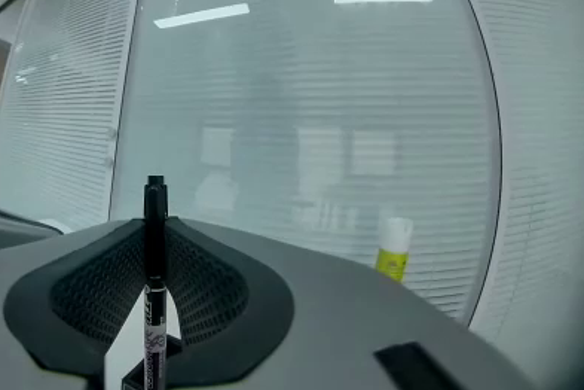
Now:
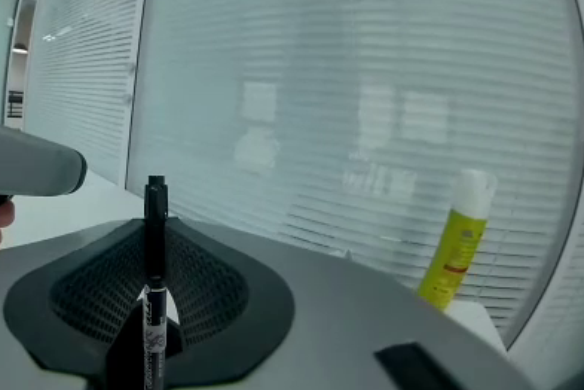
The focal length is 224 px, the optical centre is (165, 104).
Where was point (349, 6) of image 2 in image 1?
[297, 86]
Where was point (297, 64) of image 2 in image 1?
[257, 131]
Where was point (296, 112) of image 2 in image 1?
[257, 169]
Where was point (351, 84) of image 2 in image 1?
[298, 146]
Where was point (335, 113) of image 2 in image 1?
[286, 169]
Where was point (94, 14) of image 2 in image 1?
[74, 69]
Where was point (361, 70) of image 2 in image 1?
[306, 136]
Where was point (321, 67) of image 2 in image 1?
[275, 134]
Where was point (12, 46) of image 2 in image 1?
out of view
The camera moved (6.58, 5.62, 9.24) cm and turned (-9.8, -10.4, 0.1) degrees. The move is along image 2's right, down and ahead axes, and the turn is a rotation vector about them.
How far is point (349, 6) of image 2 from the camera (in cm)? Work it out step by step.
Match in image 1: (297, 86)
Lens distortion: too large to triangulate
Depth by eye ≈ 32.7 cm
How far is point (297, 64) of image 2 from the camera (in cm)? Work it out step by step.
Match in image 1: (257, 131)
Lens distortion: too large to triangulate
Depth by eye ≈ 39.3 cm
